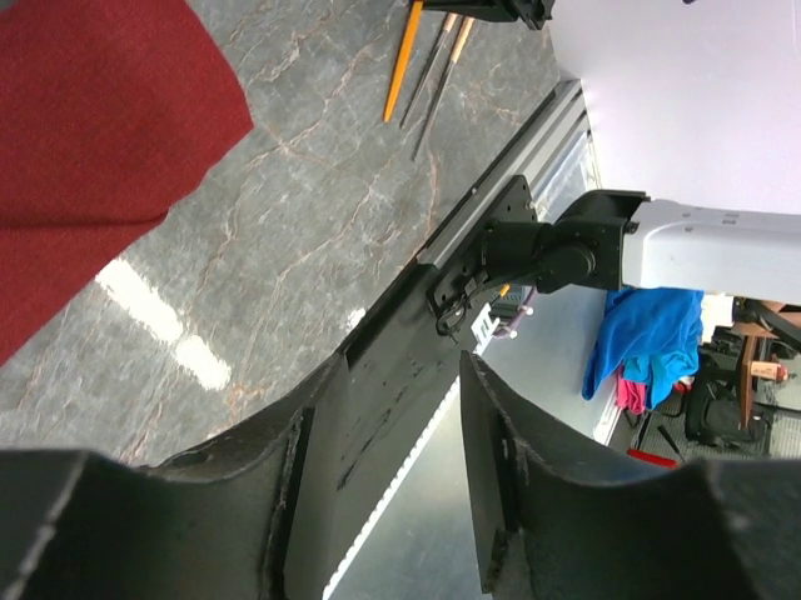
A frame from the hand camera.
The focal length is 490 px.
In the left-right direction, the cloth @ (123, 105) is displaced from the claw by 0.122 metres left.
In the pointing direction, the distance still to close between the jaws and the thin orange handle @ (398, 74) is 0.301 metres.
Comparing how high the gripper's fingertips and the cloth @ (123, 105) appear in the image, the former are lower.
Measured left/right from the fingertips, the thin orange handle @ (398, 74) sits 0.005 metres left.
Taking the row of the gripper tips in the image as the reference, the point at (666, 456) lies below it.
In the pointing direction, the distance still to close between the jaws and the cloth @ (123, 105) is 0.121 metres.
